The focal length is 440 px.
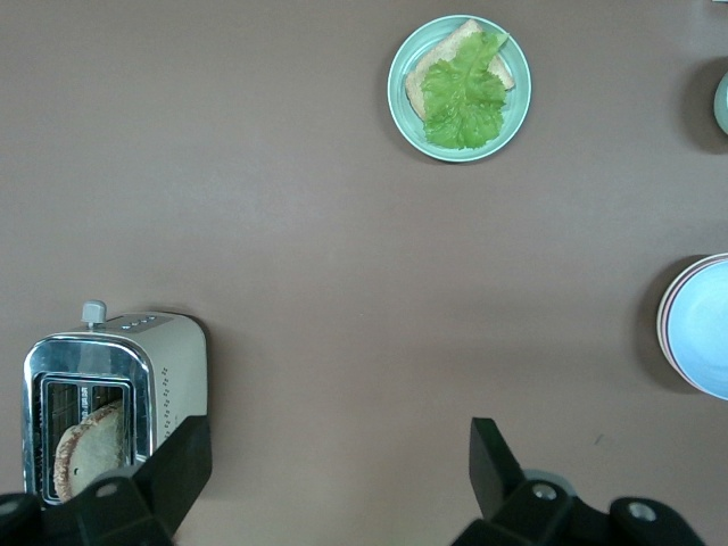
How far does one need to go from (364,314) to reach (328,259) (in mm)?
97

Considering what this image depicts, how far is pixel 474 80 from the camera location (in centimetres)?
59.8

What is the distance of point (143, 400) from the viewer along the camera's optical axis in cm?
50.5

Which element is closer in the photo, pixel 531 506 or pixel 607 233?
pixel 531 506

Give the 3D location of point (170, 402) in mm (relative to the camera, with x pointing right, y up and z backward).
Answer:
(-246, -155, -546)

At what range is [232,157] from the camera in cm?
64.1

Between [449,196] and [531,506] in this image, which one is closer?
[531,506]

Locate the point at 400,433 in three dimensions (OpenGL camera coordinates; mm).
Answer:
(51, -237, -670)

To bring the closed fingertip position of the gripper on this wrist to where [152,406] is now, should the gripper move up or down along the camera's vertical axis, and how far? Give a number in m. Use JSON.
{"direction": "down", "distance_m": 0.087}

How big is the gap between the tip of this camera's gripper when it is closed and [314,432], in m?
0.541

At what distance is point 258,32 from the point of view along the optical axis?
0.627 m

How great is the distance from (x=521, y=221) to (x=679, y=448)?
16.77 inches

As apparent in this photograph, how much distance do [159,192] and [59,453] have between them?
1.186ft

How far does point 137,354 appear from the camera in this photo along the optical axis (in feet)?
1.646

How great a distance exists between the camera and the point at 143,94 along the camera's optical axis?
2.087ft

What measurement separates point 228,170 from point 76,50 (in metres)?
0.276

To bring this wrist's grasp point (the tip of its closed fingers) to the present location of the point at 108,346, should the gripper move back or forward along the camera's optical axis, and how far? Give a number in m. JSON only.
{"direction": "forward", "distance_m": 0.335}

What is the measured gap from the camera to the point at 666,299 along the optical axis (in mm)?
625

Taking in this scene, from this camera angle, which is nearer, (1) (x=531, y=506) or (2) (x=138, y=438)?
(1) (x=531, y=506)

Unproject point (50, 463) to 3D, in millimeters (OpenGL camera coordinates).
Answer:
(-378, -221, -521)

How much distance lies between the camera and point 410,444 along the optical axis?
671 millimetres

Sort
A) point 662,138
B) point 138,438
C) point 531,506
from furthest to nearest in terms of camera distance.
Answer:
point 662,138 > point 138,438 > point 531,506

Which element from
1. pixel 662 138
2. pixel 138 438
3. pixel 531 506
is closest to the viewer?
pixel 531 506

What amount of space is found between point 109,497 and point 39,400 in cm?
53.0

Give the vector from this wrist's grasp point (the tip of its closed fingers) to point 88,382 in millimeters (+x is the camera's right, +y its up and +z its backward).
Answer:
(-312, -59, -340)

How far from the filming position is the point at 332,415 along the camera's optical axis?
0.669 meters

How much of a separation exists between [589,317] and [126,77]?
76.5 cm
